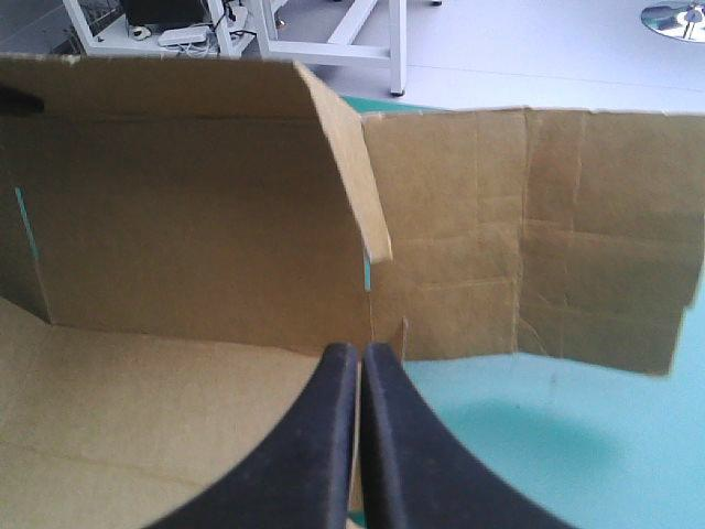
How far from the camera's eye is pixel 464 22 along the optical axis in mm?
1969

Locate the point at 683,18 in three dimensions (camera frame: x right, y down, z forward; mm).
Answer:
(1101, -732, 1818)

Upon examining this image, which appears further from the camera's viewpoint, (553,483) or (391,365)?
(553,483)

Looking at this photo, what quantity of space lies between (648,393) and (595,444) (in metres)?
0.06

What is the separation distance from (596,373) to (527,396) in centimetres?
5.8

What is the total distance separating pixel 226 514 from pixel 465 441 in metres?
0.36

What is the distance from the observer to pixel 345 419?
0.09 meters

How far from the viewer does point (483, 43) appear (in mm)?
1841

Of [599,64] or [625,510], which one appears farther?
[599,64]

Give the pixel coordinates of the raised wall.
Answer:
(176, 241)

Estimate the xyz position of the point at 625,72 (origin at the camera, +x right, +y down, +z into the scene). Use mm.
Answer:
(815, -497, 1637)

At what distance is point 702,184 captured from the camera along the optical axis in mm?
284

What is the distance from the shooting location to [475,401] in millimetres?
409

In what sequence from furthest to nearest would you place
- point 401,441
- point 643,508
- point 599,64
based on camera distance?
point 599,64 > point 643,508 > point 401,441

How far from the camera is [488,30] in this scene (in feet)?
6.27

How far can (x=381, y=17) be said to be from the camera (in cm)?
195.8

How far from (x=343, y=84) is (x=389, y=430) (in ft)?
5.56

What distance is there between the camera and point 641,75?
1615 millimetres
